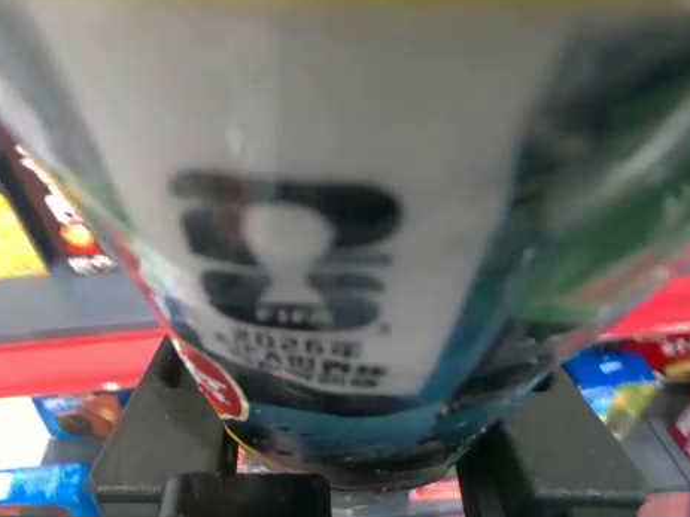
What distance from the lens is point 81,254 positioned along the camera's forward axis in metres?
0.343

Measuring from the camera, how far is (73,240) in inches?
13.22

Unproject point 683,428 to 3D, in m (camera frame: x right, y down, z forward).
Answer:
(0.447, 0.227, 0.697)

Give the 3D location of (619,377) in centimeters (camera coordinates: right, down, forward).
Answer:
(33.3, 14.6, 63.5)

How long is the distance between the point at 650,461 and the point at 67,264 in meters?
0.753

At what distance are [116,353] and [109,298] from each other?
4.3 centimetres

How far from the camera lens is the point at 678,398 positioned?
0.751 metres

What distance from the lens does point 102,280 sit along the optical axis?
35.0 cm

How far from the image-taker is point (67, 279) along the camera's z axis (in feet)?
1.150

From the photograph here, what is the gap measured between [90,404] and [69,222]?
381mm

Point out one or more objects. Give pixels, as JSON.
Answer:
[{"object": "held can", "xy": [312, 216]}]

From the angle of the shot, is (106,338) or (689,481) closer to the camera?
(106,338)

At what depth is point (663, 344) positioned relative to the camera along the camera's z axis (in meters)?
0.713

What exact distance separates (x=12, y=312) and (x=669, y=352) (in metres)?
0.798

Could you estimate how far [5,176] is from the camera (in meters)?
0.306

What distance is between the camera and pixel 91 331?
0.319 m
